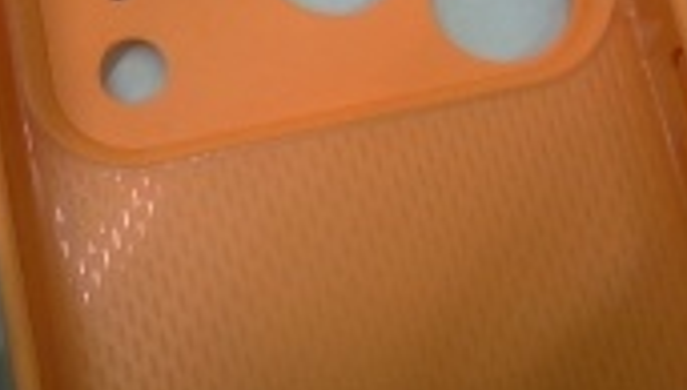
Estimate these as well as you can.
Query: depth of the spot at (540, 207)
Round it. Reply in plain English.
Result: 10 cm from the camera.
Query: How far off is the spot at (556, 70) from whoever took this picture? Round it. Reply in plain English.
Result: The depth is 10 cm.
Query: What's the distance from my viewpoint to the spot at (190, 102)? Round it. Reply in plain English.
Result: Roughly 10 cm.
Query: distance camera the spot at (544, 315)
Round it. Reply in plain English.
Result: The spot at (544, 315) sits about 10 cm away.
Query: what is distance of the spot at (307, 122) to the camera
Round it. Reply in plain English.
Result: Its depth is about 10 cm.
